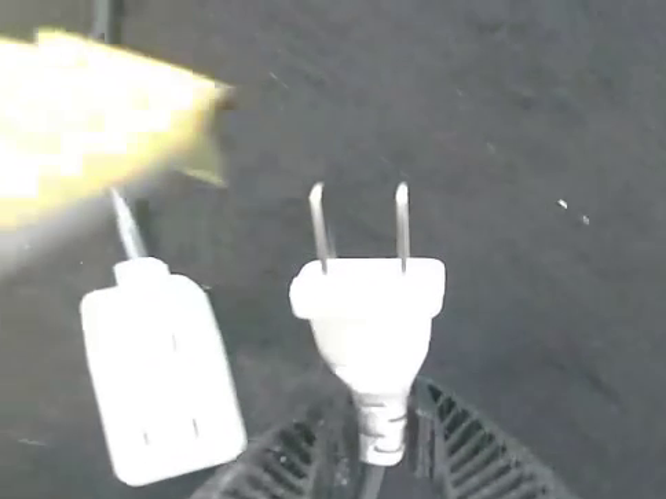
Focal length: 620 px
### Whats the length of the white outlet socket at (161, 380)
5.9 cm

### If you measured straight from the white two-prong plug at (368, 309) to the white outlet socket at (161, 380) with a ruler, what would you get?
8.0 cm

